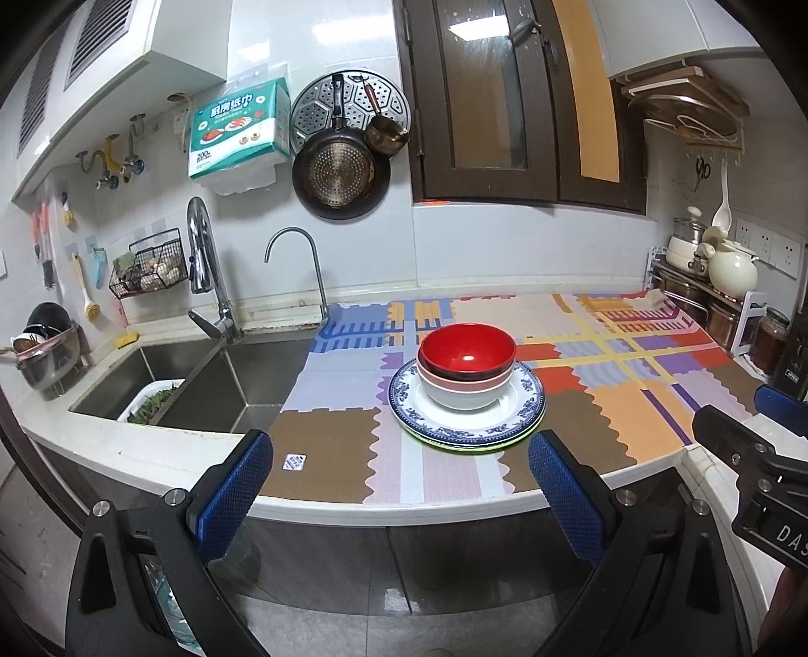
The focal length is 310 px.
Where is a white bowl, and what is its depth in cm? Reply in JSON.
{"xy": [455, 400], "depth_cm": 36.2}
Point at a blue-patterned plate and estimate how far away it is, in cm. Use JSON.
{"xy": [517, 409], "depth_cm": 37.9}
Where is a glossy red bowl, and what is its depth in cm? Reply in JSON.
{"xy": [458, 352], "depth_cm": 43.4}
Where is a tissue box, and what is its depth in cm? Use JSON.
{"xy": [240, 135], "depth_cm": 47.9}
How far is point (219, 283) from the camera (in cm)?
66.0
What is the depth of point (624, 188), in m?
0.672
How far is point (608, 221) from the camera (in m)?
0.667
